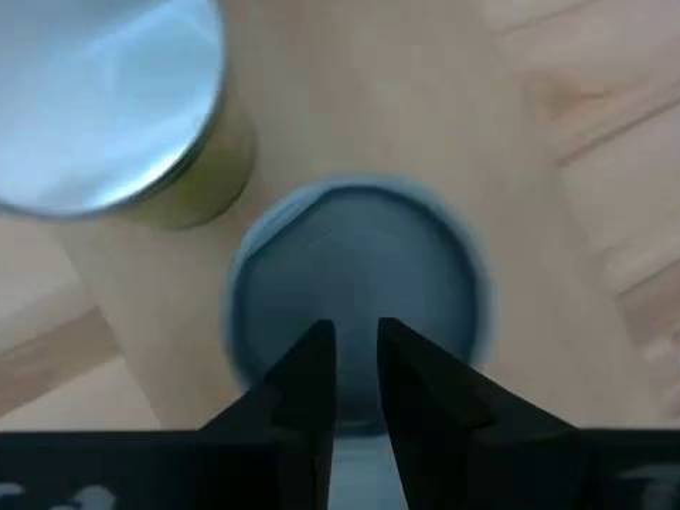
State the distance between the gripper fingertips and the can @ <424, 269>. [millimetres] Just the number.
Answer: 26
